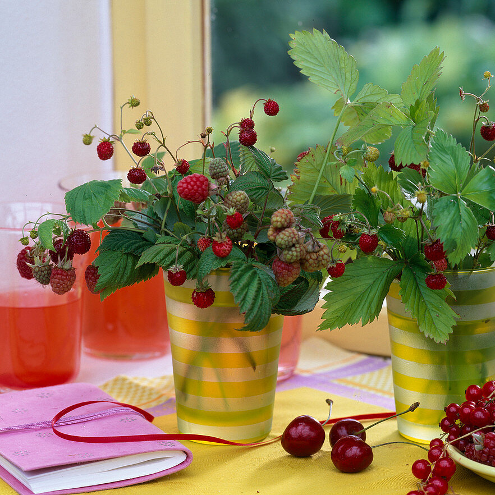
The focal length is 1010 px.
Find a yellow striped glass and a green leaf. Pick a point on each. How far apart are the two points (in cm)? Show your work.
Yellow striped glass: at (450, 357), depth ~ 58.6 cm
Green leaf: at (426, 303), depth ~ 56.3 cm
Difference in the image plane ~ 3.6 cm
Depth difference = 58.6 - 56.3 = 2.3 cm
Distance = sqrt(difference in the image plane**2 + depth difference**2) = sqrt(3.6**2 + 2.3**2) = 4.3 cm
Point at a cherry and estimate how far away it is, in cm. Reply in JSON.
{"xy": [303, 436], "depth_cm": 58.0}
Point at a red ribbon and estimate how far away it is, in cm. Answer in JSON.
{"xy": [167, 435], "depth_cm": 57.5}
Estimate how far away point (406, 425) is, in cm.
61.2
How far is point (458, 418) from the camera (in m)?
0.553
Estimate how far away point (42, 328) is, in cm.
69.5
